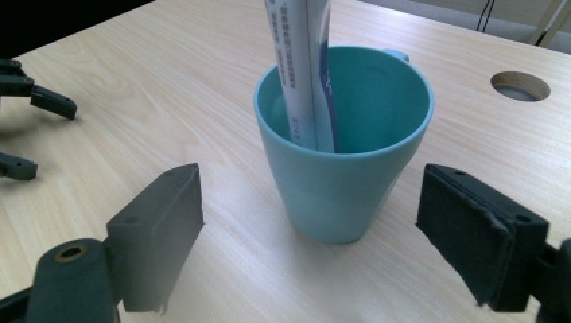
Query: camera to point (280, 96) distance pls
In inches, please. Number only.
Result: 6.9
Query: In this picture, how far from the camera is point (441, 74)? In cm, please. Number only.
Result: 31.0
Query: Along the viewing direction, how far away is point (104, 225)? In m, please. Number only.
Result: 0.225
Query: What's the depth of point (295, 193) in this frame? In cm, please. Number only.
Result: 16.0
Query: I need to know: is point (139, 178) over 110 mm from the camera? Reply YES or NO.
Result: YES
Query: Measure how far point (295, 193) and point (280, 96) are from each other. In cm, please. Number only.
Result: 5.9
